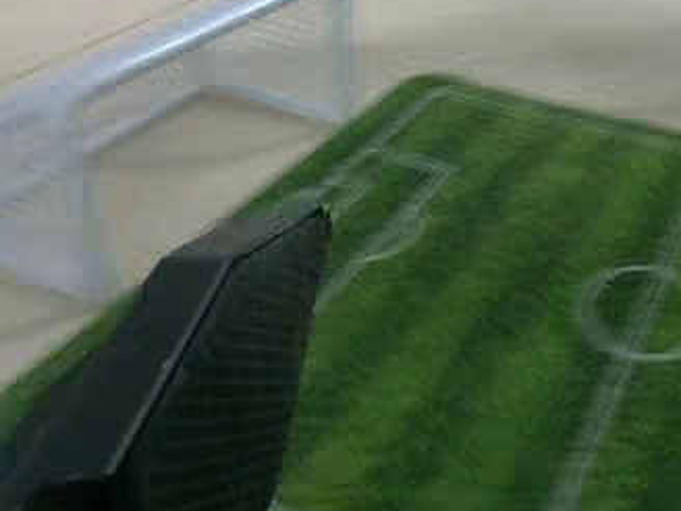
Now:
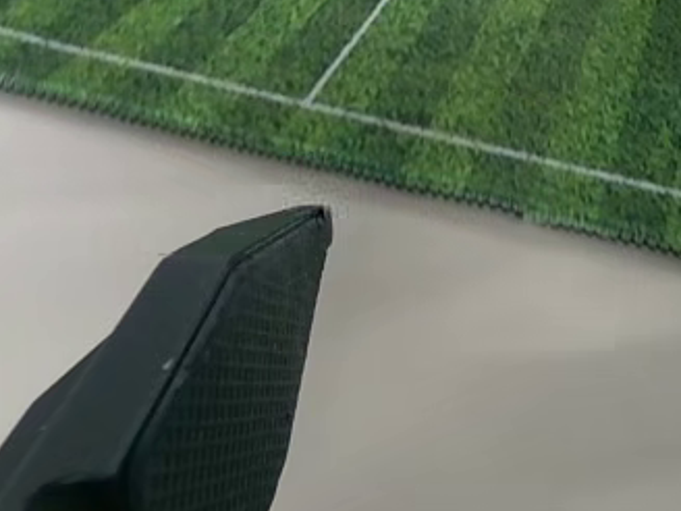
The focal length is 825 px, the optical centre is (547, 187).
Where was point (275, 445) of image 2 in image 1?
on the gripper
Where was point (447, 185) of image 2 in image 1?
out of view
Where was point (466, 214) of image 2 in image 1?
out of view
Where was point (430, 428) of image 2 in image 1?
out of view
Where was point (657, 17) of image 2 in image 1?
out of view
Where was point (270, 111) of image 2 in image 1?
out of view
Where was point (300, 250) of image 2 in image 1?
on the gripper
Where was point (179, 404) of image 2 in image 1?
on the gripper
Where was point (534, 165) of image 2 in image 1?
out of view
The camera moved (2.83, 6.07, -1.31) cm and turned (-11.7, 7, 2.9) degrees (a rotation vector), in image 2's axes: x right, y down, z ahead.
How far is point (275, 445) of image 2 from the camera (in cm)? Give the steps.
In image 1: it moves with the camera, so can't triangulate
Estimated depth ≈ 8.3 cm
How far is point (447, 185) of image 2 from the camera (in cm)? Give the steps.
In image 1: out of view, so can't triangulate
Estimated depth ≈ 15.0 cm
